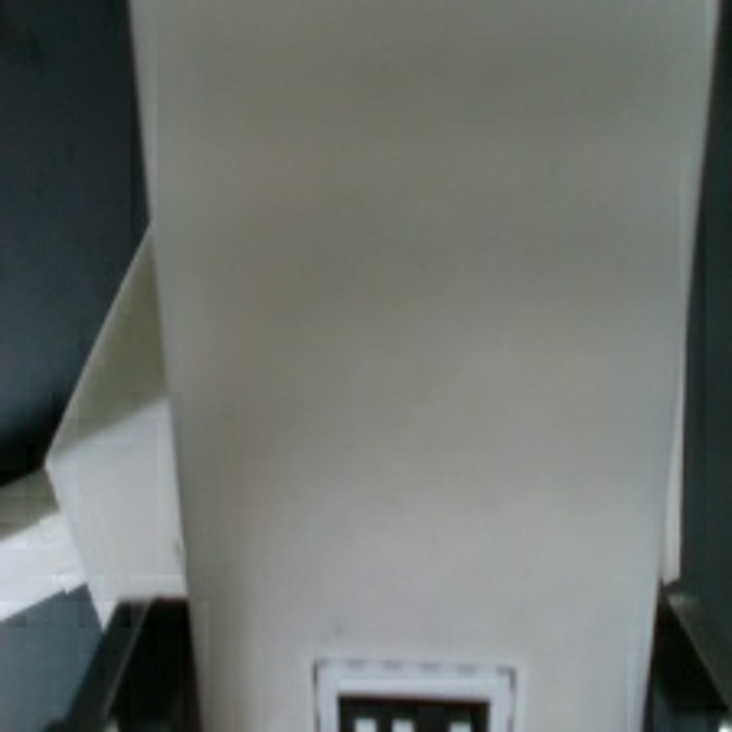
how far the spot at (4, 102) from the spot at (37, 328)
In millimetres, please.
54 millimetres
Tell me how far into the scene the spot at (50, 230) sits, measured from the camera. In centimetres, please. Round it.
21 centimetres
